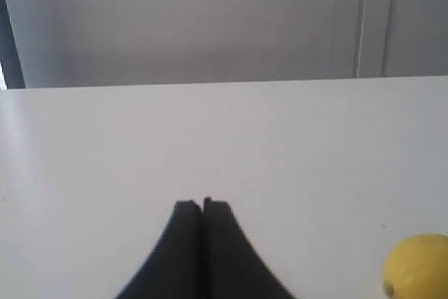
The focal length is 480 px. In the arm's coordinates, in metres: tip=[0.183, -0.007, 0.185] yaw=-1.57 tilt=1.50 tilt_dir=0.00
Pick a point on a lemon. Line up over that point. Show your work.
Lemon: pixel (433, 276)
Going straight down, the gripper lands: below the picture
Offset right in the picture ≈ 0.144 m
Offset up in the picture ≈ 0.135 m
Picture right, in the arm's axes = (cos(yaw), sin(yaw)) = (cos(-1.57), sin(-1.57)) = (0.001, -1.000)
Picture up, in the arm's axes = (-sin(yaw), cos(yaw)) = (1.000, 0.001)
Move = offset right · picture right + offset up · picture up = 0.144 · (0.001, -1.000) + 0.135 · (1.000, 0.001) = (0.135, -0.144) m
Target = tip + move = (0.183, -0.007) + (0.135, -0.144) = (0.318, -0.151) m
Length of the move = √(0.135² + (-0.144)²) = 0.197 m
Already lined up (within 0.02 m)? 0.197 ≥ 0.02, so no
